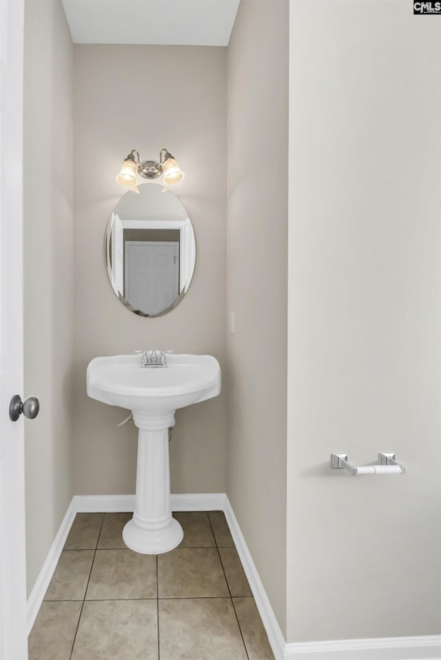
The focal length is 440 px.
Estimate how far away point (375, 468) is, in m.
1.320
